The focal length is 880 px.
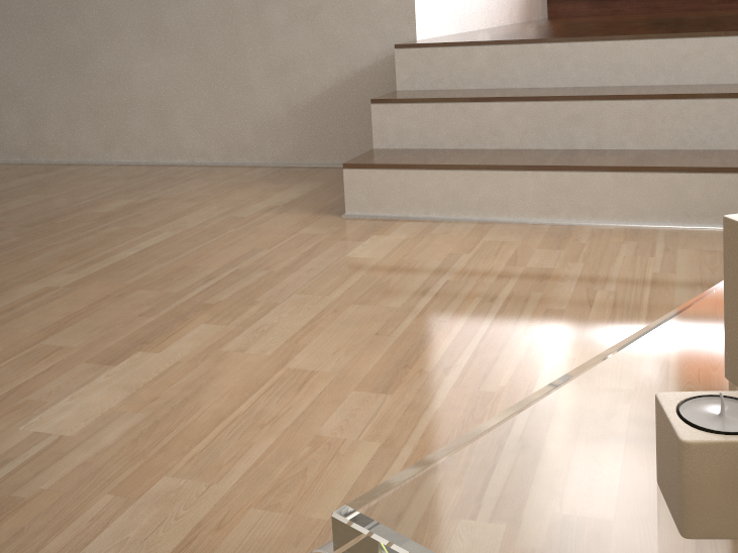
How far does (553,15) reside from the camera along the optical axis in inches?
223

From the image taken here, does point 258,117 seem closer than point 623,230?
No

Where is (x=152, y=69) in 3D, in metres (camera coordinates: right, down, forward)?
(-0.85, -0.81, 3.40)

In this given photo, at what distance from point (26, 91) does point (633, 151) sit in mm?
2536

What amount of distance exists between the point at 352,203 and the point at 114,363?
1.04m

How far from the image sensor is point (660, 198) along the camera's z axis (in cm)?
216

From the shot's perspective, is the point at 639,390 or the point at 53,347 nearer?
the point at 639,390

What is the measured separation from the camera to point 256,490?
113 centimetres

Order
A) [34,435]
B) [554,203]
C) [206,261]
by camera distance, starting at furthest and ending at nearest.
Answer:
[554,203] > [206,261] > [34,435]

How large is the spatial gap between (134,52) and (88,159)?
1.67 feet

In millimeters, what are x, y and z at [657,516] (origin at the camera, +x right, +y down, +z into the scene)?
(176, 143, 575)

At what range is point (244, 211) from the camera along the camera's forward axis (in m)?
2.60

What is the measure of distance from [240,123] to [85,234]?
1.05 meters

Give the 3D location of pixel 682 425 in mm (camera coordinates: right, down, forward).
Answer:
(186, 86, 550)

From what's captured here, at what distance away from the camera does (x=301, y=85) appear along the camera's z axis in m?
3.20

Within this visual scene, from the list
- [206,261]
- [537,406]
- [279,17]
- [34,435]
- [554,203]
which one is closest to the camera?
[537,406]

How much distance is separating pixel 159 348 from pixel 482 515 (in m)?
1.10

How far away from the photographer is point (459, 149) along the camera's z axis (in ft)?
8.32

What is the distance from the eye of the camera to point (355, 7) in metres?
3.04

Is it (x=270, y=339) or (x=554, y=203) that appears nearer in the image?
(x=270, y=339)

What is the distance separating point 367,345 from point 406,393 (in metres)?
0.20

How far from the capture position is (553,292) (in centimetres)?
176

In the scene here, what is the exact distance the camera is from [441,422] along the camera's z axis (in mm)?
1270
